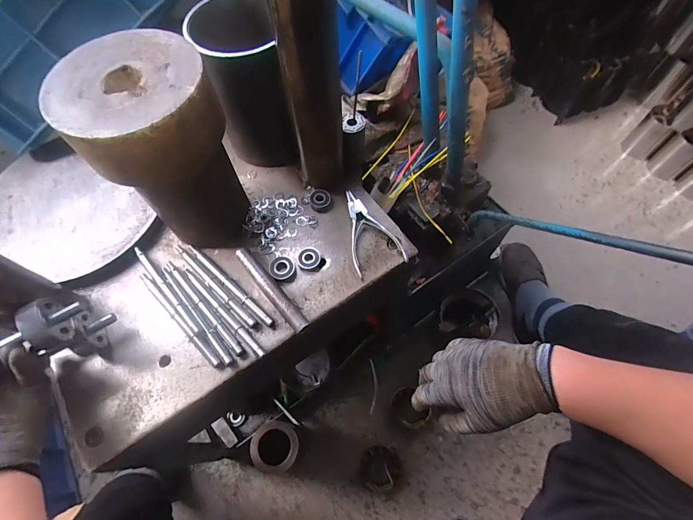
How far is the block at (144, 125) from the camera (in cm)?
43.3
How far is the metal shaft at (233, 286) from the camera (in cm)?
47.4
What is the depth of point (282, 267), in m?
0.478
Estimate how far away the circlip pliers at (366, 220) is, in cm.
50.7
